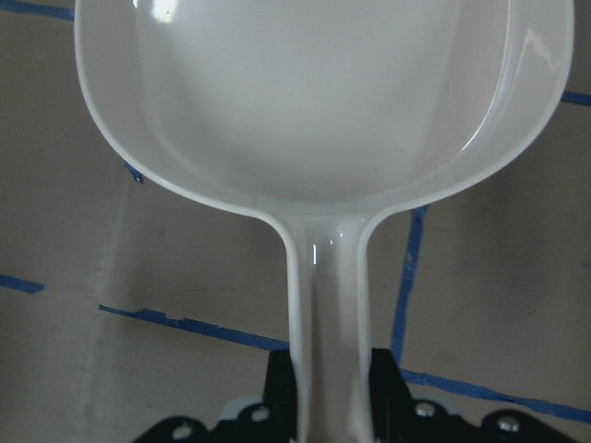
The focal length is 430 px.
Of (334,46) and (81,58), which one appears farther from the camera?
(334,46)

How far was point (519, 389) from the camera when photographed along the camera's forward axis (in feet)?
1.017

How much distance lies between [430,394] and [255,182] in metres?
0.213

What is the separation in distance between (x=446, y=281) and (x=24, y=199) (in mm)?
333

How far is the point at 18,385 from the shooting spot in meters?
0.338

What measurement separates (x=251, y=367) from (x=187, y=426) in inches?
8.92

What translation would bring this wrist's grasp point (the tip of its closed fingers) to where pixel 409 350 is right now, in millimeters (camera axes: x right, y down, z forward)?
(71, 37, 156)

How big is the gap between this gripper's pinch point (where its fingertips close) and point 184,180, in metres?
0.099

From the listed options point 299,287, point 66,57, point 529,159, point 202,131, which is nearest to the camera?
point 299,287

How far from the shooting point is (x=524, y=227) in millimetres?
311

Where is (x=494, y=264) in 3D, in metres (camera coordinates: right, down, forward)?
(0.143, 0.031, 0.313)

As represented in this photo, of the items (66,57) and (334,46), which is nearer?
(334,46)

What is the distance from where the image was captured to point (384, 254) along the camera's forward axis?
12.55 inches

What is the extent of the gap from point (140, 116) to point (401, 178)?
0.427 feet

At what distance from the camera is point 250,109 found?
0.220m

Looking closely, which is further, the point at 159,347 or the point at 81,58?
the point at 159,347

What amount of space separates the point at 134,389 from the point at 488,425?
11.61 inches

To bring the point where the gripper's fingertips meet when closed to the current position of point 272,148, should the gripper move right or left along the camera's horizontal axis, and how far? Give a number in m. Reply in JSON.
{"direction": "left", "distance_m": 0.024}

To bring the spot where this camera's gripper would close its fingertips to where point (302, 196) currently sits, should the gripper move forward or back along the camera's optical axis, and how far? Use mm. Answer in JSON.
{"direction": "forward", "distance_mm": 55}

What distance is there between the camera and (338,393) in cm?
14.5

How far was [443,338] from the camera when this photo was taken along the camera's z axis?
1.031 ft

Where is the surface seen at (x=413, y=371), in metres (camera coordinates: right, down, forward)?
(0.085, 0.110, 0.316)

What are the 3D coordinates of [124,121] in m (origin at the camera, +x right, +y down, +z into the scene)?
(-0.077, -0.045, 0.191)

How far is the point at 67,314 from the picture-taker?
336 millimetres

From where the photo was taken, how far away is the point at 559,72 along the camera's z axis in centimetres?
17.5

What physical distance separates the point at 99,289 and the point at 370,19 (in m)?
0.273

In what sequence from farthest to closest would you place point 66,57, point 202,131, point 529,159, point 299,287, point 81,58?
point 66,57, point 529,159, point 202,131, point 81,58, point 299,287
